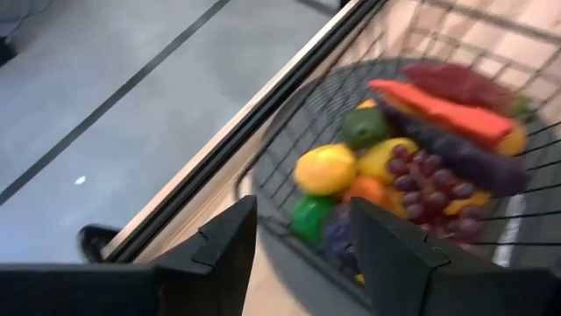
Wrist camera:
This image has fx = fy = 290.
am i left of the aubergine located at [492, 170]
True or false?
true
hmm, the basket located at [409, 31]... left of my hand or right?
right
Distance from the end of the fingers to the lemon located at [326, 166], please.
6.2 inches
Homework: in the wrist camera image, how far above or below the gripper axis is the basket?
up by 3.7 inches
